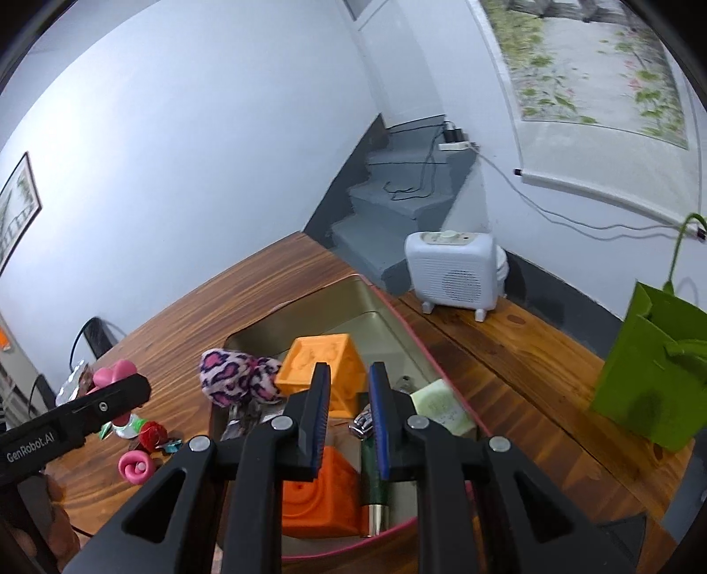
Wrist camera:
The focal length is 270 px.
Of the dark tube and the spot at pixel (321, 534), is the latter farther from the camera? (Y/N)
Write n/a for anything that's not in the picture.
N

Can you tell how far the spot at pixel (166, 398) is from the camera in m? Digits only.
0.333

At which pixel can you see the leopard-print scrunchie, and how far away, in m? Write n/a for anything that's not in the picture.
(234, 371), 0.202m

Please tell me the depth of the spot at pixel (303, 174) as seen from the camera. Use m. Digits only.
1.706

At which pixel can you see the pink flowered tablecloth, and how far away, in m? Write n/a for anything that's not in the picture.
n/a

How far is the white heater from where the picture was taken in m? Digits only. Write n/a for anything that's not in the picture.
0.618

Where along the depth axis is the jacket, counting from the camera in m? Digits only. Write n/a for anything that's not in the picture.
n/a

